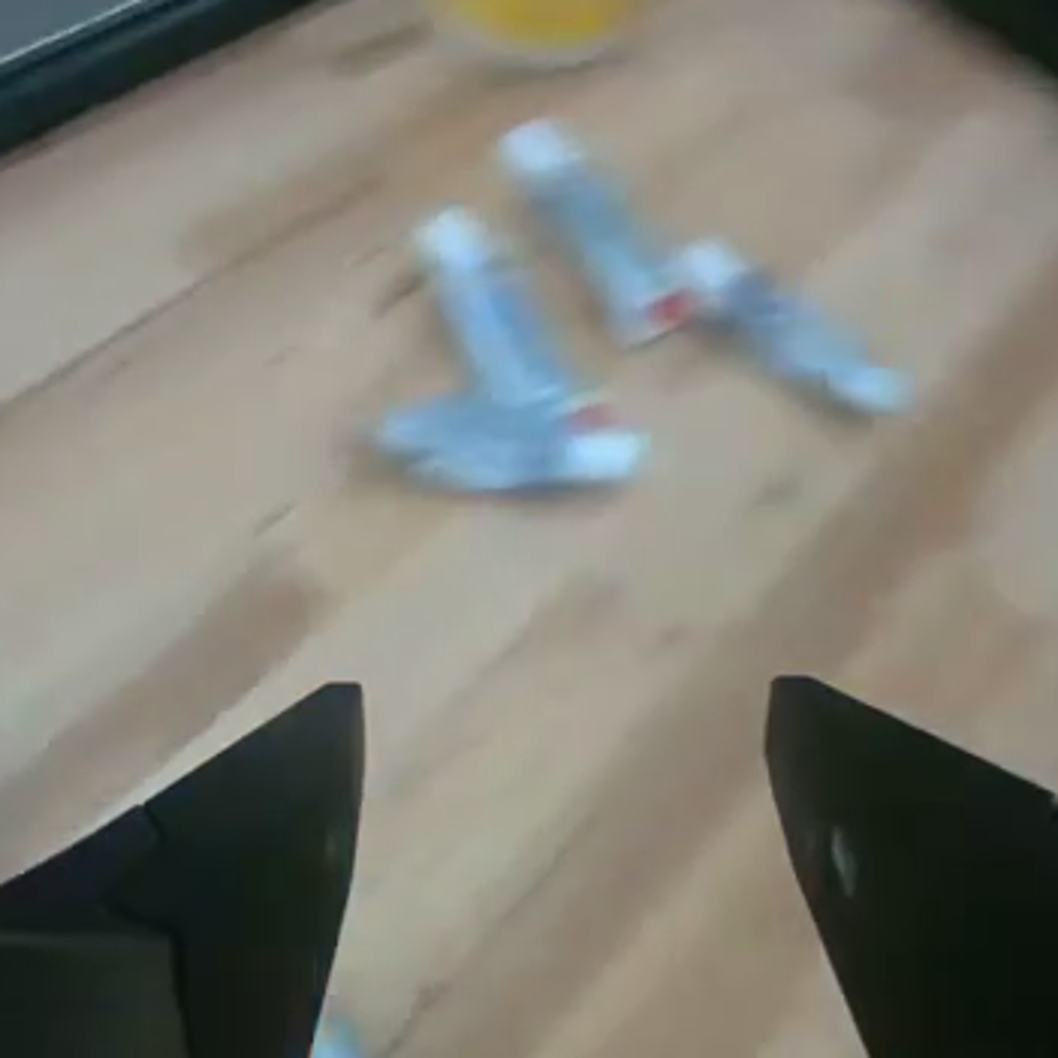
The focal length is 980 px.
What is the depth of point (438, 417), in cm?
32.4
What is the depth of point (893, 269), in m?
0.423
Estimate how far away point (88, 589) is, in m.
0.300
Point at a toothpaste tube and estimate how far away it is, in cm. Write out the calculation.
Position in the image: (574, 194)
Opposite edges: (532, 125), (665, 333)
Apparent size = √((665 - 532)² + (333 - 125)²) = 247 px
Real size ≈ 10.0 cm
Distance = focal length × real size / apparent size = 980 × 10.0 / 247 = 39.7 cm
